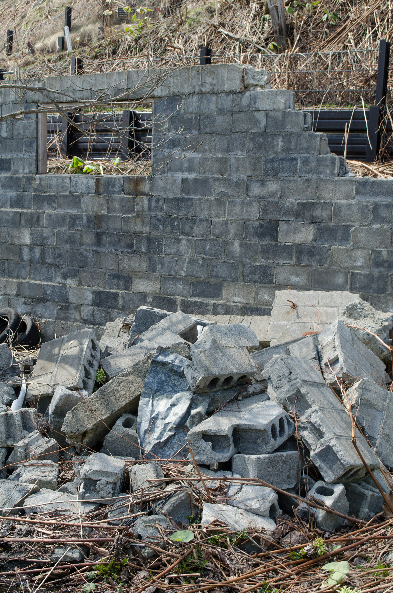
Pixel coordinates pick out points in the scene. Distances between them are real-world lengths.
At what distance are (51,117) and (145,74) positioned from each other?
5223 mm

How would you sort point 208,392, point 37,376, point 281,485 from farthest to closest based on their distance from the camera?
1. point 37,376
2. point 208,392
3. point 281,485

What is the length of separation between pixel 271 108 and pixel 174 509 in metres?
4.46

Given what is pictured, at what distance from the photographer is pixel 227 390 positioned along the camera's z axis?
162 inches

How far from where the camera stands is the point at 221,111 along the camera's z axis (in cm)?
593

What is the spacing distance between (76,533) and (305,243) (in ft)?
12.9

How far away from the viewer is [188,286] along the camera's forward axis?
20.9 ft

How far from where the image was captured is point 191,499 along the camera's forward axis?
3.26 m

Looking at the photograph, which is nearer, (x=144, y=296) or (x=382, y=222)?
(x=382, y=222)

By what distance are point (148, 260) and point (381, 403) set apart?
12.2 feet

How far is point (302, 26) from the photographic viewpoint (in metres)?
11.9

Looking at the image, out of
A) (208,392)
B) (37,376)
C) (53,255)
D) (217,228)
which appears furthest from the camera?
(53,255)

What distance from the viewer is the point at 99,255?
22.6 ft

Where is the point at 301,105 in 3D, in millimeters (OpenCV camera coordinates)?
(2045, -3732, 9523)

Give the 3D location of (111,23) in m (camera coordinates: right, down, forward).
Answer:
(-2.74, -8.80, 15.72)

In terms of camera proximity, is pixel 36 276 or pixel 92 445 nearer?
pixel 92 445

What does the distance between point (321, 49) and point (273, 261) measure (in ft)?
25.5

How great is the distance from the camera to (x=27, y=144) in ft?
23.6

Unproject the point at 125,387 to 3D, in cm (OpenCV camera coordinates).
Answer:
(-61, 78, 418)

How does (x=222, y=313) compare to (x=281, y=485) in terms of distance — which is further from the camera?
(x=222, y=313)

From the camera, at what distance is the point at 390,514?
3.25m

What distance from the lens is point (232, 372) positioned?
391 cm

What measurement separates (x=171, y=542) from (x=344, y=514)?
117cm
